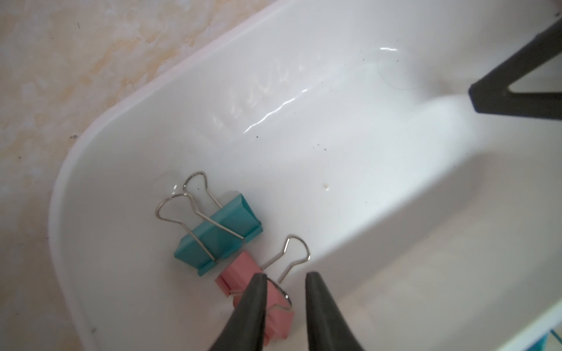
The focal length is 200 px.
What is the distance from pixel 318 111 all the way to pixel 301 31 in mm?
52

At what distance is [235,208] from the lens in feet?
0.425

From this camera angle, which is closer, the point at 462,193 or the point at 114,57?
the point at 462,193

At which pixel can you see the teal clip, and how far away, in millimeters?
(221,234), 132 millimeters

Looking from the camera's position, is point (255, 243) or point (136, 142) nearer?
point (136, 142)

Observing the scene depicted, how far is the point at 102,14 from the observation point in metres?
0.172

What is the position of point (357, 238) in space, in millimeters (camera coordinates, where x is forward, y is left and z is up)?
(136, -51, -42)

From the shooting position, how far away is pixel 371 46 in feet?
0.474

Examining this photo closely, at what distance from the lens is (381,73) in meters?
0.148

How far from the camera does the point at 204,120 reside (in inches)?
5.00

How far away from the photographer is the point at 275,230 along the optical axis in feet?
0.459

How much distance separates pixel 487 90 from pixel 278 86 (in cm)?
11.6

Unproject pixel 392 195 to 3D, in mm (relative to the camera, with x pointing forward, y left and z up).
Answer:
(139, -76, -15)

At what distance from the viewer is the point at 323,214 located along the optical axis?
0.458ft

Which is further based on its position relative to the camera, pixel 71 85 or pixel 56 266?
pixel 71 85

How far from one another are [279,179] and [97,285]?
10.5 centimetres

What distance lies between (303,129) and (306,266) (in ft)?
0.298

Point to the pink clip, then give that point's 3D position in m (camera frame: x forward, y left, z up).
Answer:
(240, 273), at (0.127, 0.028, -0.060)

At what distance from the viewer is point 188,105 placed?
0.364ft
